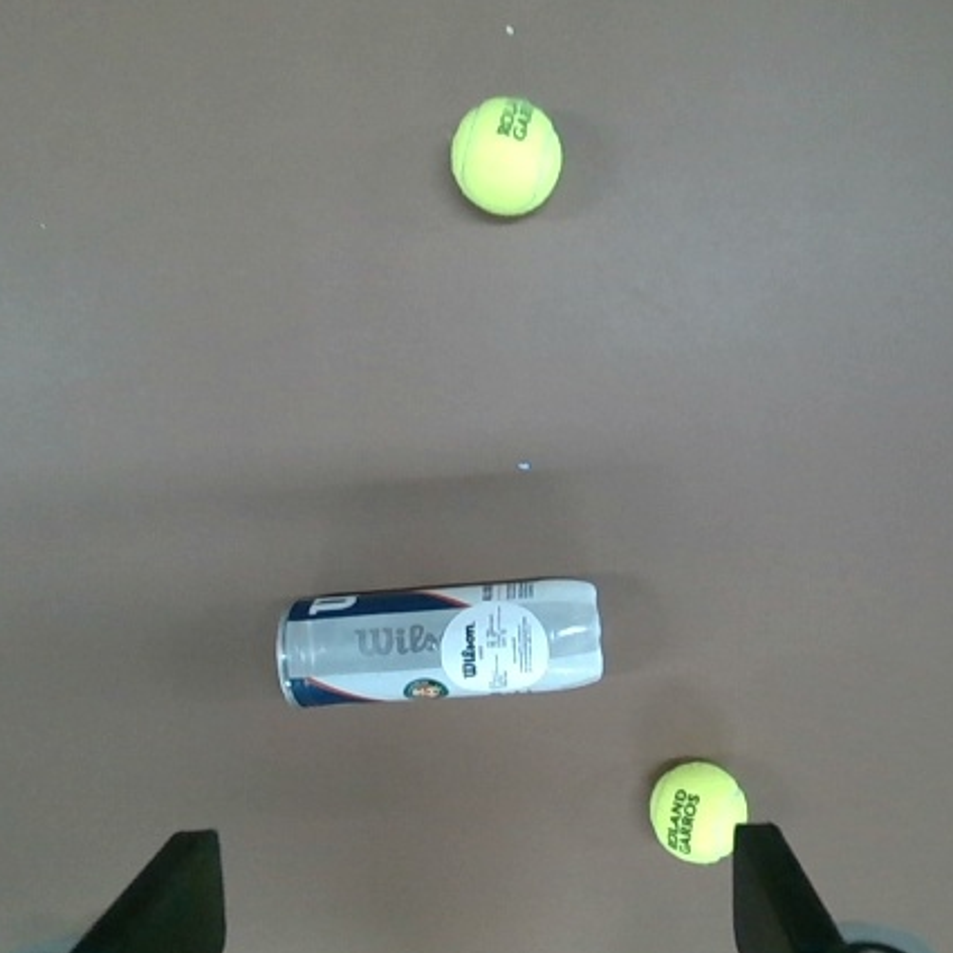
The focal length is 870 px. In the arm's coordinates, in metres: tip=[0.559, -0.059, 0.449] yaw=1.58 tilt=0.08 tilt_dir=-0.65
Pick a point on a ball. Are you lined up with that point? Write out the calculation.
Ball: at (503, 144)
Going straight down, the gripper lands at: (544, 495)
Error right in the image: about -0.020 m
Error up in the image: about 0.218 m
Image right, in the arm's axes = (cos(yaw), sin(yaw)) = (cos(1.58), sin(1.58)) = (-0.009, 1.000)
Image up, in the arm's axes = (-sin(yaw), cos(yaw)) = (-1.000, -0.009)
Move = error right * image right + error up * image up = -0.020 * (-0.009, 1.000) + 0.218 * (-1.000, -0.009) = (-0.218, -0.022) m
New position = tip + move = (0.559, -0.059) + (-0.218, -0.022) = (0.341, -0.081) m
Length of the move = sqrt((-0.218)^2 + (-0.022)^2) = 0.219 m
Lined up (within 0.02 m)? 0.219 >= 0.02, so no
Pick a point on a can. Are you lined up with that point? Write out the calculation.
Can: at (494, 637)
Going straight down, the gripper lands at: (544, 495)
Error right in the image: about -0.032 m
Error up in the image: about -0.085 m
Image right, in the arm's axes = (cos(yaw), sin(yaw)) = (cos(1.58), sin(1.58)) = (-0.009, 1.000)
Image up, in the arm's axes = (-sin(yaw), cos(yaw)) = (-1.000, -0.009)
Move = error right * image right + error up * image up = -0.032 * (-0.009, 1.000) + (-0.085) * (-1.000, -0.009) = (0.085, -0.031) m
New position = tip + move = (0.559, -0.059) + (0.085, -0.031) = (0.644, -0.090) m
Length of the move = sqrt(0.085^2 + (-0.031)^2) = 0.090 m
Lined up (within 0.02 m)? 0.090 >= 0.02, so no
